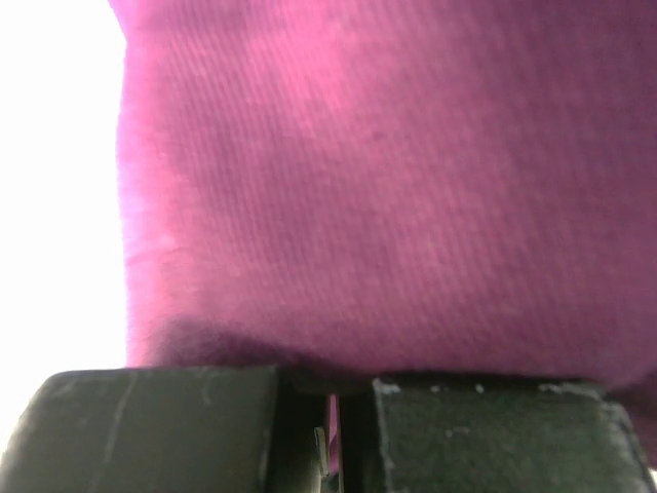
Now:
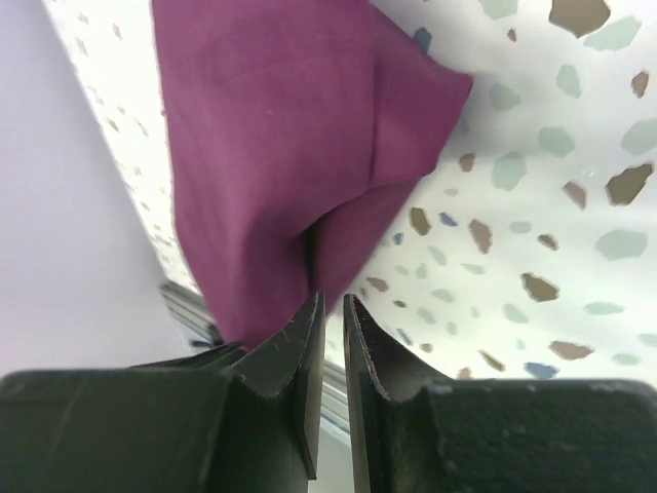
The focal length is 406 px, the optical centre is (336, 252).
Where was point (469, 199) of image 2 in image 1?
out of view
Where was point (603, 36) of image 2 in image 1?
out of view
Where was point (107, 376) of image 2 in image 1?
on the gripper
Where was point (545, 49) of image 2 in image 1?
out of view
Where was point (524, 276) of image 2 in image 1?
out of view
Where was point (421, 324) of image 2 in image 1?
out of view
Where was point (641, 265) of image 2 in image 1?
out of view
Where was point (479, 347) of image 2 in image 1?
out of view
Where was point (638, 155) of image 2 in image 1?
out of view
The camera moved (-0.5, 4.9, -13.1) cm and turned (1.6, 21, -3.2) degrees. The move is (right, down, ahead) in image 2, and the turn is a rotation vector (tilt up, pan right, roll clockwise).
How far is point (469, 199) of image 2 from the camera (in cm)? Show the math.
In image 1: out of view, so can't triangulate
Depth ~ 21.9 cm
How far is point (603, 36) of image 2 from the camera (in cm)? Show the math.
In image 1: out of view, so can't triangulate
Depth ~ 14.8 cm
